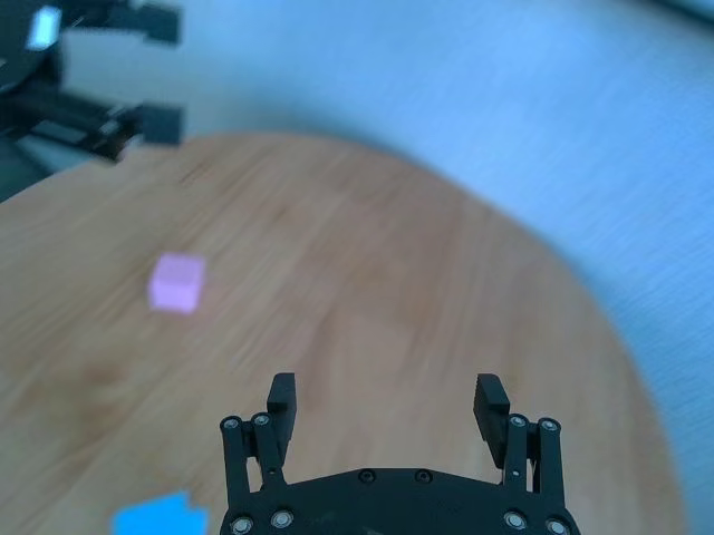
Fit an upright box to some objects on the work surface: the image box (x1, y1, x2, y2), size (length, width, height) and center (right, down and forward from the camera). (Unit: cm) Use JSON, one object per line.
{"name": "pink cube", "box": [148, 253, 205, 314], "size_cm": [3.6, 3.3, 3.1], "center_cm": [-13.6, 1.4, 33.7]}

